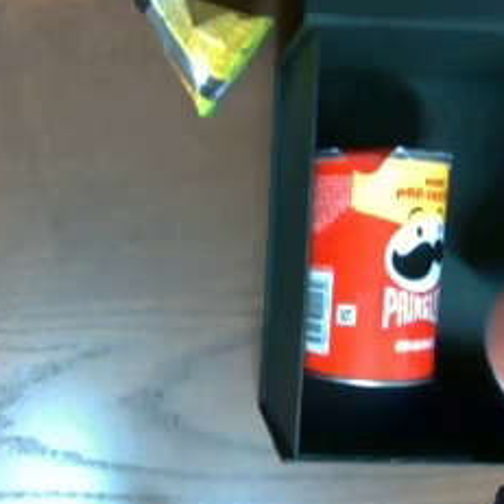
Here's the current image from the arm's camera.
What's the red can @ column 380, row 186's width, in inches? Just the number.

2.2

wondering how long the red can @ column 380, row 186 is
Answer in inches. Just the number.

4.0

